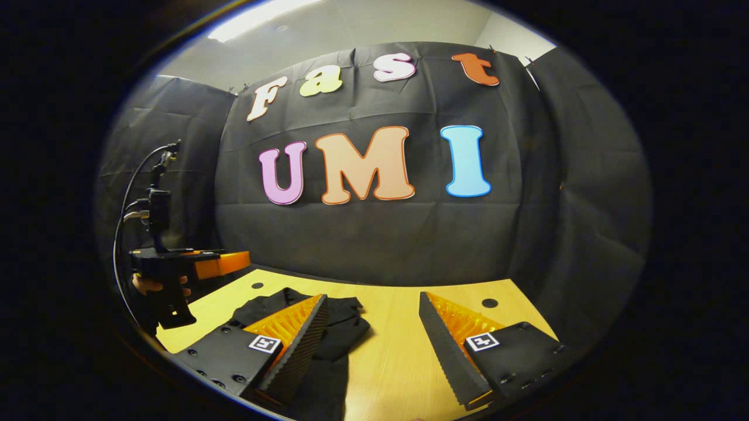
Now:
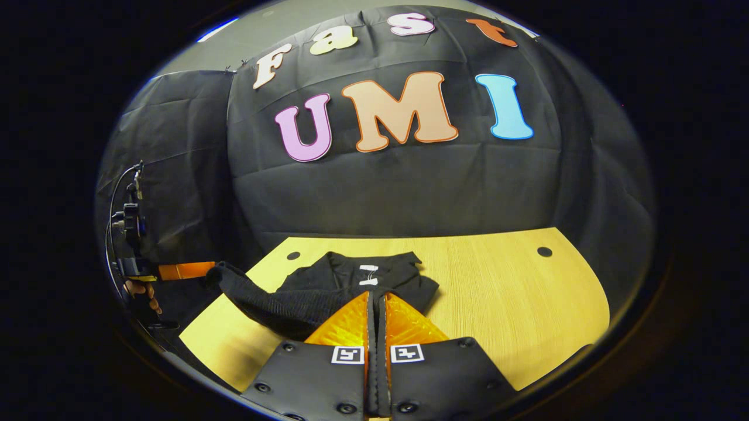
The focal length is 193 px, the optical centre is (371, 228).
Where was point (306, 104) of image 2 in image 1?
[286, 149]
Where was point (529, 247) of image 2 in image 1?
[474, 299]
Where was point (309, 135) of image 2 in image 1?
[284, 180]
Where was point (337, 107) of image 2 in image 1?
[311, 157]
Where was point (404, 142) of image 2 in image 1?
[364, 199]
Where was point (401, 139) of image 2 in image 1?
[361, 195]
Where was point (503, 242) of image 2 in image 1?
[449, 293]
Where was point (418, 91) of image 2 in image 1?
[382, 148]
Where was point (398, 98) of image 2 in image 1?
[363, 154]
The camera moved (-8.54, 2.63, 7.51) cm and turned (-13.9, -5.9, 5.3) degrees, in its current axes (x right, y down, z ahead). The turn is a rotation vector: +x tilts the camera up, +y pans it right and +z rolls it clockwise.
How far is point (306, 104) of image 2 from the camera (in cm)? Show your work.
In image 1: (286, 149)
Lens distortion: too large to triangulate
Depth by eye: about 58.0 cm
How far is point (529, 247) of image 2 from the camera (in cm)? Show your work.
In image 1: (474, 299)
Lens distortion: too large to triangulate
Depth by eye: about 45.7 cm
